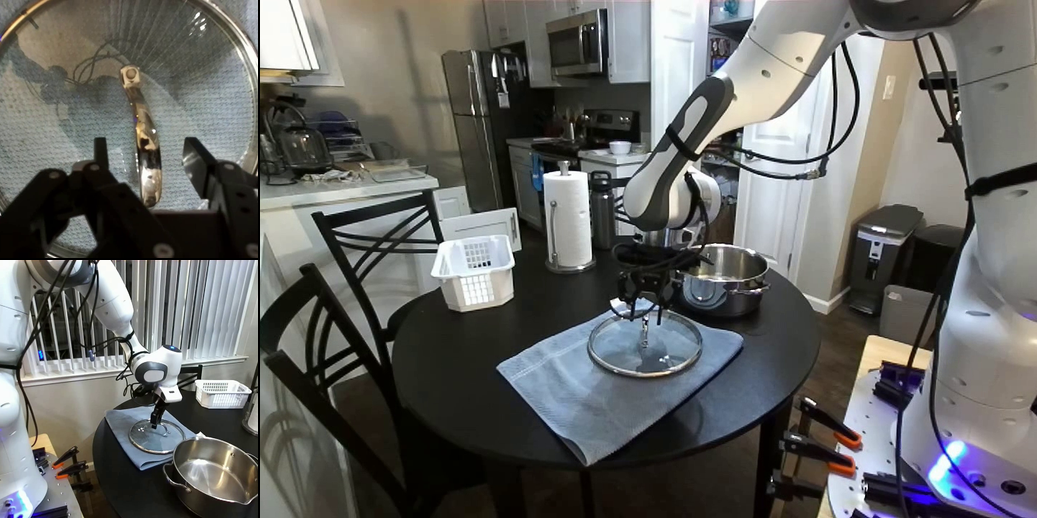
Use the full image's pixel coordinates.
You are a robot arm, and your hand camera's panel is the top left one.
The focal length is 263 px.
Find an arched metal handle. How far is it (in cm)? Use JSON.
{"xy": [150, 158], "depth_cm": 16.7}
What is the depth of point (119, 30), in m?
0.207
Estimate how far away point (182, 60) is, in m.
0.218
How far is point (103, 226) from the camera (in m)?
0.102
